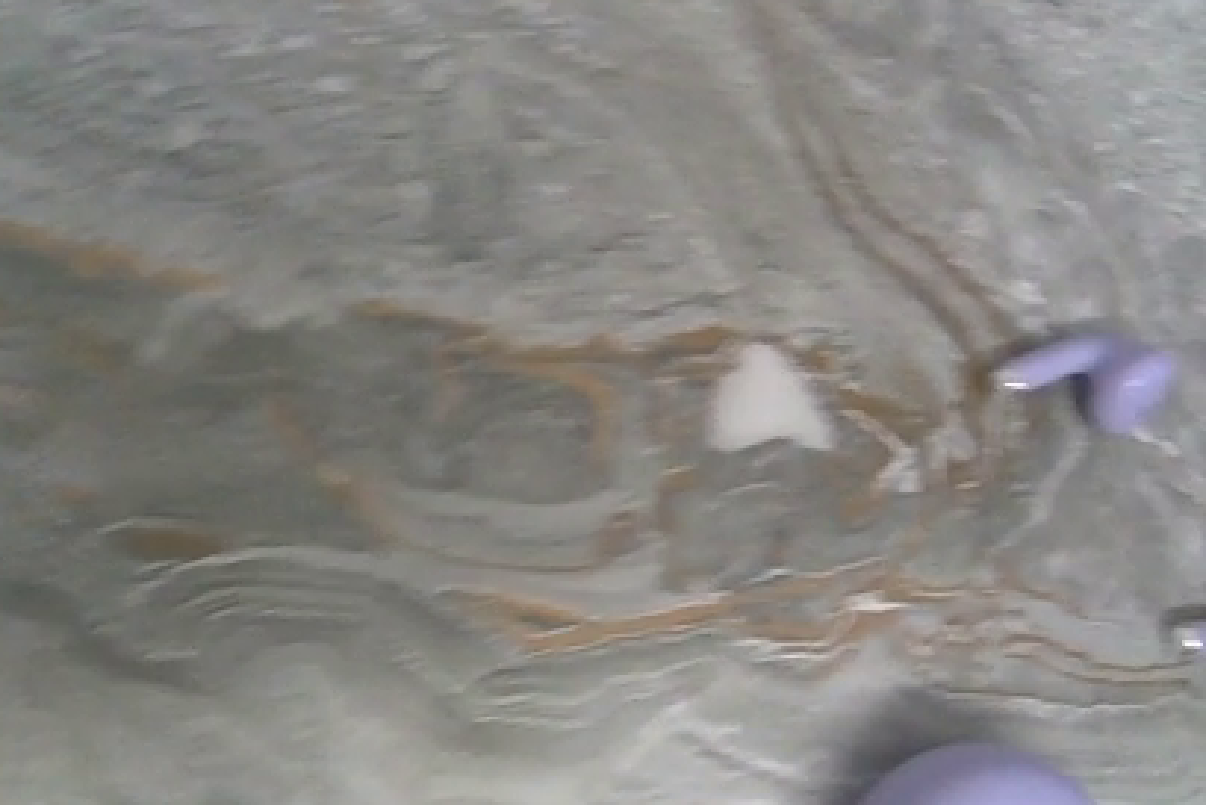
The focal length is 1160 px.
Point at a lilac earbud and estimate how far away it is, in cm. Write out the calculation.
Position in the image: (1121, 373)
Edges: (1034, 348), (1161, 402)
Apparent span = √((1161 - 1034)² + (402 - 348)²) = 138 px
Actual span ≈ 2.4 cm
Distance from the camera = focal length · actual span / apparent span = 1160 · 2.4 / 138 = 20.2 cm
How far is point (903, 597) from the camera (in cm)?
19.2
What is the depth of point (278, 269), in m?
0.162
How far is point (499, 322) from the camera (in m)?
0.172
